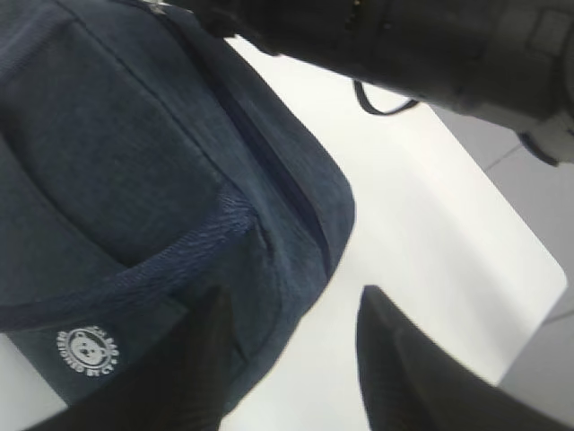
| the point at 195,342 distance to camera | 0.09 metres |
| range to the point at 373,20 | 0.14 metres |
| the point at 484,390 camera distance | 0.07 metres |
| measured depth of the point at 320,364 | 0.34 metres |
